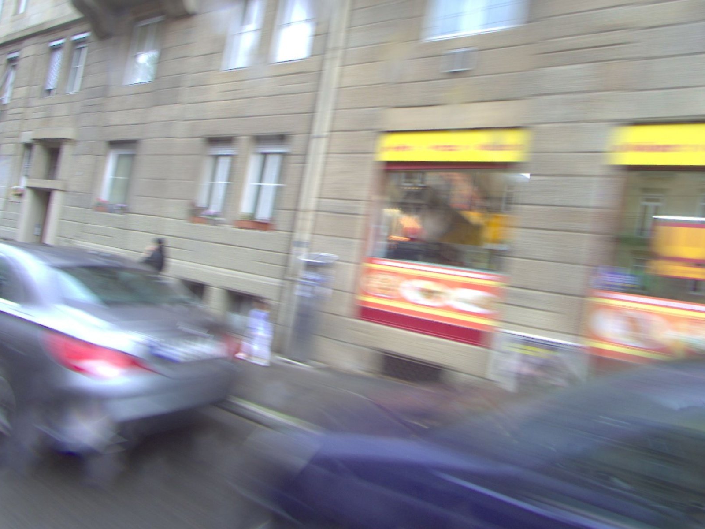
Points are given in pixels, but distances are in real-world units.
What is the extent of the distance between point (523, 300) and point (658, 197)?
16.2ft

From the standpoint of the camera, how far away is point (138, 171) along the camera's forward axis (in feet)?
34.6

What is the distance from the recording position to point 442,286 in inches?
259

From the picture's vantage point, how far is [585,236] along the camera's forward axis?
5465 millimetres

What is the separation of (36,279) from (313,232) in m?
4.79

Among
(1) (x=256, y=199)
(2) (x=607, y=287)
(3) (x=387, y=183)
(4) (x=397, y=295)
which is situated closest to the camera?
(2) (x=607, y=287)

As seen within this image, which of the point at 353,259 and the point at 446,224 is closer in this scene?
the point at 353,259

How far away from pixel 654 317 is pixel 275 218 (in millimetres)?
5998

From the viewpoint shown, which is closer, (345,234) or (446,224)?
(345,234)

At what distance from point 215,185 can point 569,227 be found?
24.3ft

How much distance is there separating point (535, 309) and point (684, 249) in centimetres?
177

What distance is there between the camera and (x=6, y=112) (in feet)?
48.8

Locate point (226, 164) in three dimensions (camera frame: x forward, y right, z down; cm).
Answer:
(937, -272, -207)

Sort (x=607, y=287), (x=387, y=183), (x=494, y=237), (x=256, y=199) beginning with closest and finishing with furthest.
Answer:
(x=607, y=287), (x=387, y=183), (x=256, y=199), (x=494, y=237)

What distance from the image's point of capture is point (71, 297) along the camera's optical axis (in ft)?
10.2

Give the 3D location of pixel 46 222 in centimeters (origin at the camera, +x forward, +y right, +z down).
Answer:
(1305, -926, -123)

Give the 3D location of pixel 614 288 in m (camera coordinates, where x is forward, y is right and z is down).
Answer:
(5.47, 3.27, 0.29)

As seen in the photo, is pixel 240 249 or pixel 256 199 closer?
pixel 240 249

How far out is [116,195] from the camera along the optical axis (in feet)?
38.7

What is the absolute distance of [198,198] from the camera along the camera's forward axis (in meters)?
9.52

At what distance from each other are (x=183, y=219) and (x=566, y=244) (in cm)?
750

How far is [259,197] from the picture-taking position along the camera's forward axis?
9206 mm

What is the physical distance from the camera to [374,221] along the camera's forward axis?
7.25 meters
